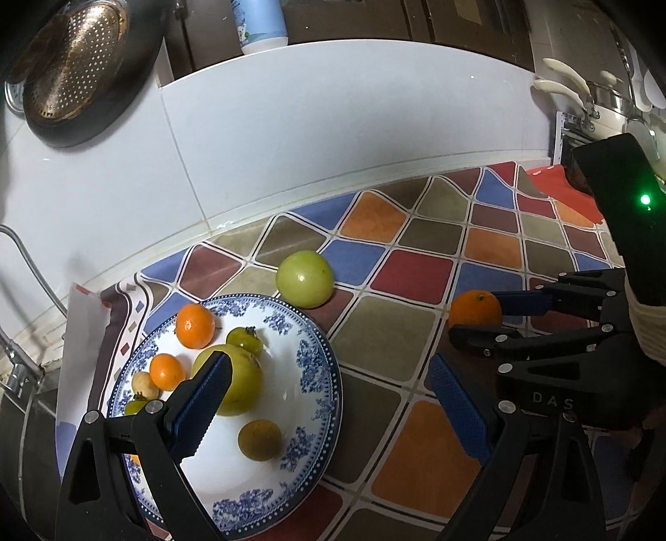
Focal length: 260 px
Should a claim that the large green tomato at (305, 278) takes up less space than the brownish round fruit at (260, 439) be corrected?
yes
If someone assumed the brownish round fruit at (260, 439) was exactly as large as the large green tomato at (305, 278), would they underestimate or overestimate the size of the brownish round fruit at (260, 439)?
overestimate
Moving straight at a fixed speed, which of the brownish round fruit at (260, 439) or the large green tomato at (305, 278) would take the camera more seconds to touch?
the large green tomato
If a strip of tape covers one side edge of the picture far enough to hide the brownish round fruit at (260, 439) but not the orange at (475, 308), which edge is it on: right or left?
left
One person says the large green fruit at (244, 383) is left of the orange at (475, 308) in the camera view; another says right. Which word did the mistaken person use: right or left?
right
